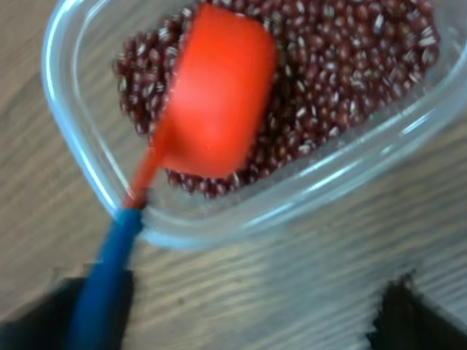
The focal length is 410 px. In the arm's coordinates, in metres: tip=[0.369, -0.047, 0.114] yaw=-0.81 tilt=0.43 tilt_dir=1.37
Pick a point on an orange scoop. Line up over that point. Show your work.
Orange scoop: at (214, 108)
Spot straight below the gripper: (301, 199)
Error right in the picture ≈ -0.023 m
Error up in the picture ≈ 0.045 m
Picture right, in the arm's axes = (cos(yaw), sin(yaw)) = (cos(-0.81), sin(-0.81)) = (0.689, -0.724)
Picture up, in the arm's axes = (-sin(yaw), cos(yaw)) = (0.724, 0.689)
Move = error right × picture right + error up × picture up = -0.023 × (0.689, -0.724) + 0.045 × (0.724, 0.689) = (0.017, 0.048) m
New position = tip + move = (0.369, -0.047) + (0.017, 0.048) = (0.386, 0.001) m
Distance to move = √(0.017² + 0.048²) = 0.051 m
Lined up before the move (within 0.02 m)? 0.051 ≥ 0.02, so no
